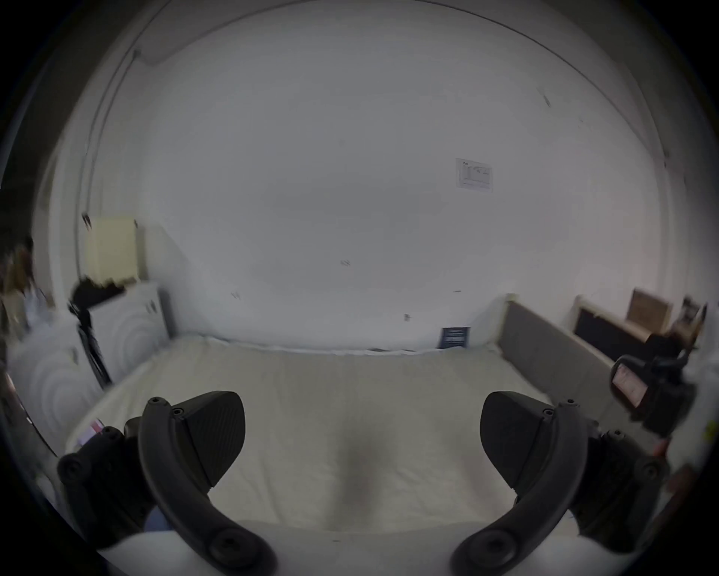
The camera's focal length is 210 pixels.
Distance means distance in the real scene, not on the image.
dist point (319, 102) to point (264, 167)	18.2 inches
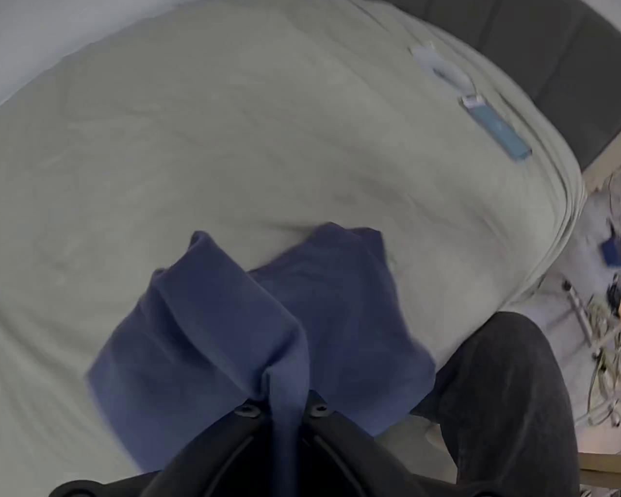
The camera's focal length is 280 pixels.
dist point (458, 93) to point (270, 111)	13.7 inches
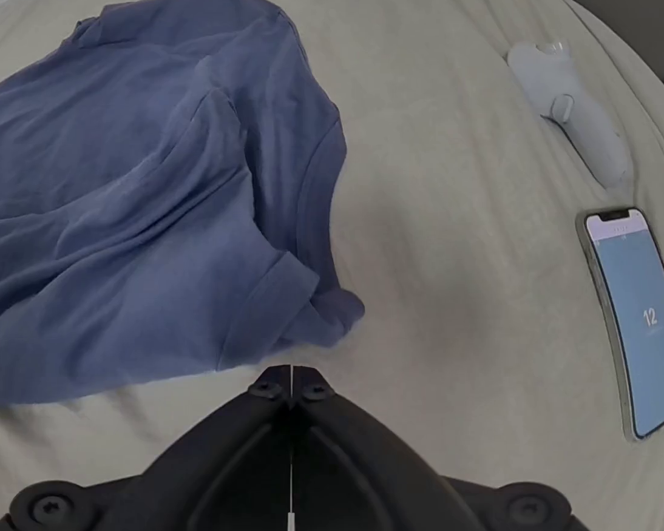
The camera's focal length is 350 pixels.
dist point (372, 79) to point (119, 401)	10.0 inches
